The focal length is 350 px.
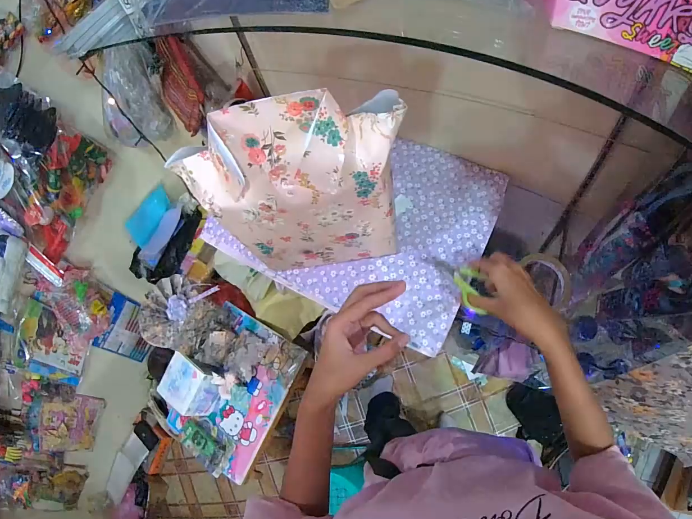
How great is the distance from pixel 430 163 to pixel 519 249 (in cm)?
30.5

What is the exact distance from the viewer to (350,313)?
344mm

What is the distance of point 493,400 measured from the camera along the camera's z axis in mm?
1289

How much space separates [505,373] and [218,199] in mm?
751

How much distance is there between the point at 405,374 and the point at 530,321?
1.15 meters

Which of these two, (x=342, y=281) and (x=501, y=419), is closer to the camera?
(x=342, y=281)

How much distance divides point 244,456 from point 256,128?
38.55 inches

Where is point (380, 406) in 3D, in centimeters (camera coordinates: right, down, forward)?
(12.9, 61.3, 135.1)

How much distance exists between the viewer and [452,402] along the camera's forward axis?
131.7 cm

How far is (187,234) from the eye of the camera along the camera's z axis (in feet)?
3.88

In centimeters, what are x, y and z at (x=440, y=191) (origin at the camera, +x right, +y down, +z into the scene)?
(15.5, -11.5, 55.4)

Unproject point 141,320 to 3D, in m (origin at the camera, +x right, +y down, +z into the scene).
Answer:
(-0.568, 0.161, 0.816)

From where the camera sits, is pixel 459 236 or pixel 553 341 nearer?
pixel 553 341

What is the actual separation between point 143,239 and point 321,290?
101.0 centimetres

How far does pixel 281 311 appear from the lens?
108.7 cm

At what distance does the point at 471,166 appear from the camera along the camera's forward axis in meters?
0.56

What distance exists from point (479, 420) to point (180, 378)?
116.5 cm

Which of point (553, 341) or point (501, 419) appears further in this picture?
point (501, 419)

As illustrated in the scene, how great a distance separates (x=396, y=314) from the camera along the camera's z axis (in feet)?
1.65

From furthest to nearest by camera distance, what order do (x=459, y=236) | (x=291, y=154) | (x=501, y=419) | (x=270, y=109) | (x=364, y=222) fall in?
(x=501, y=419) > (x=459, y=236) > (x=364, y=222) > (x=291, y=154) > (x=270, y=109)

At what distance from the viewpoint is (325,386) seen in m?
0.34

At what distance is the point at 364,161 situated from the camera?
332 millimetres

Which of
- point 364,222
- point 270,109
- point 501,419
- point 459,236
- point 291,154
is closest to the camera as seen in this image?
point 270,109
